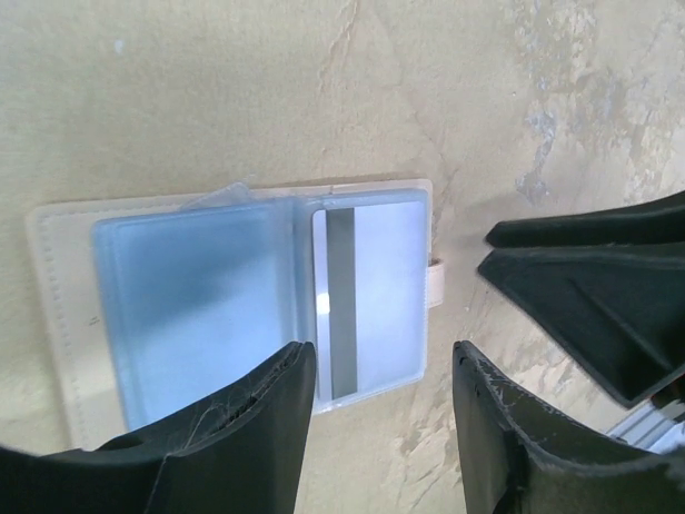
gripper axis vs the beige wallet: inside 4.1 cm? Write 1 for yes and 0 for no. 0
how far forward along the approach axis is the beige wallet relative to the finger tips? 2.5 cm
